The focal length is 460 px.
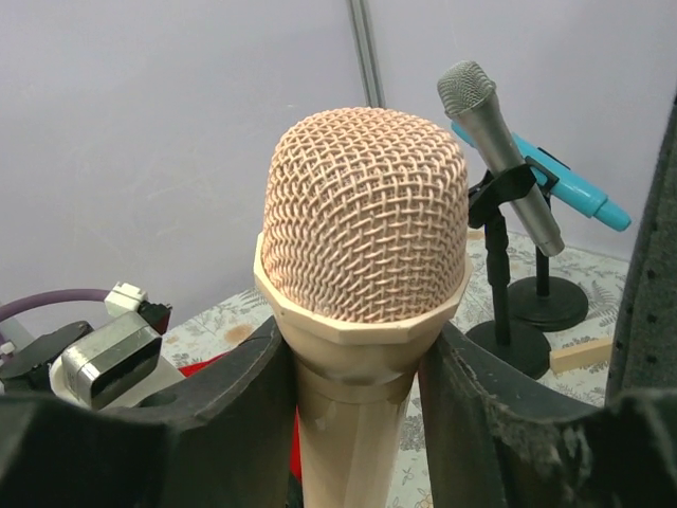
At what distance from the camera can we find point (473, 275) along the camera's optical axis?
719mm

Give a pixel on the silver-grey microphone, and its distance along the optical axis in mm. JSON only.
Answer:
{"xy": [480, 107], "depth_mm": 394}

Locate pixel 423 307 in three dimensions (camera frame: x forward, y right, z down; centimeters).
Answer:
(9.8, 1.8, 1.1)

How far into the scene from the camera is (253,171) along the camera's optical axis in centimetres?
86.0

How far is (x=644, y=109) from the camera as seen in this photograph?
1.883 ft

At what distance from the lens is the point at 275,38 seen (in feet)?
2.68

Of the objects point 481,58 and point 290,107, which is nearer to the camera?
point 481,58

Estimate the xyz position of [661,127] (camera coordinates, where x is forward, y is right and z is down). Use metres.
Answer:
(0.567, 0.417, -0.164)

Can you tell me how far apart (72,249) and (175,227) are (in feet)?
0.52

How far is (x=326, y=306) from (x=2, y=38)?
733mm

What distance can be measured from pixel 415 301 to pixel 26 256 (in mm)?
760

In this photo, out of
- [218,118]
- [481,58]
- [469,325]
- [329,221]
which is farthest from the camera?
[218,118]

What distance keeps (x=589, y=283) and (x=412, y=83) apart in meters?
0.49

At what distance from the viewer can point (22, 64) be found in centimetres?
63.0

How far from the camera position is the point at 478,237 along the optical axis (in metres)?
0.82

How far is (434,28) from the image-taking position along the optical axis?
2.549 feet

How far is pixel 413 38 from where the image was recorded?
0.82 metres

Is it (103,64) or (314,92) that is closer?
(103,64)
